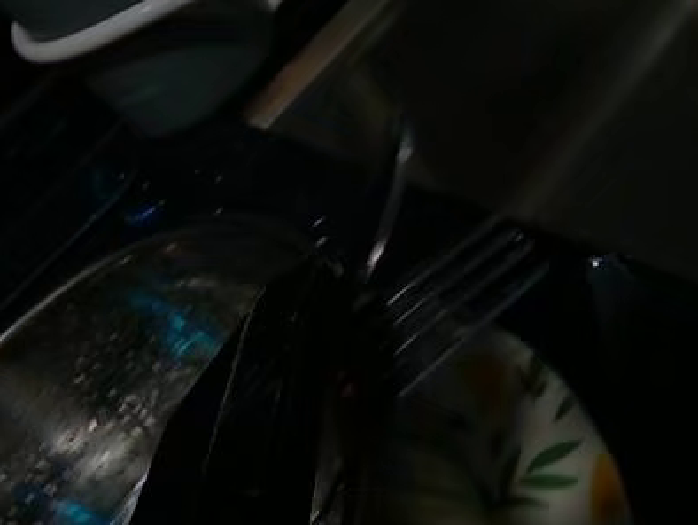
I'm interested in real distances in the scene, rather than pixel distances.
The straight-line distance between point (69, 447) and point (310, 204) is 13.6 cm.
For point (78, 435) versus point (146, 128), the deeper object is point (146, 128).
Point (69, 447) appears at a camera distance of 19.2 cm.
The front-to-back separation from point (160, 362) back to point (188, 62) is 18.5 cm.
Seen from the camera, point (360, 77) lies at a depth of 39.9 cm.
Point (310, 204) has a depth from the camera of 29.5 cm.
